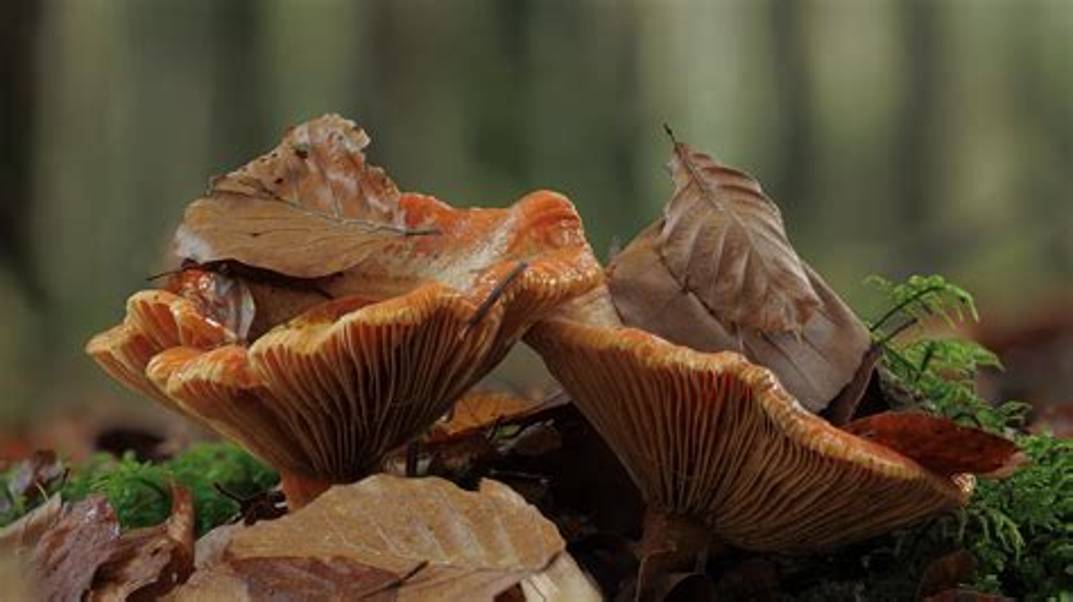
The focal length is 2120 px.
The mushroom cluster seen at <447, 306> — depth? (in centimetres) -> 38.2 cm
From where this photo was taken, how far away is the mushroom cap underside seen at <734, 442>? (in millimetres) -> 400 mm
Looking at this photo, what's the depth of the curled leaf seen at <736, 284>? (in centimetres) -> 41.8 cm
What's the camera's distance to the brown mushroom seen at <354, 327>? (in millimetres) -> 377 mm
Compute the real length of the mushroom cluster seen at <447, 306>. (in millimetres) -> 166 mm
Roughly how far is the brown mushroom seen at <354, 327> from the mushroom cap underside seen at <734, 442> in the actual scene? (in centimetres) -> 7.7 cm
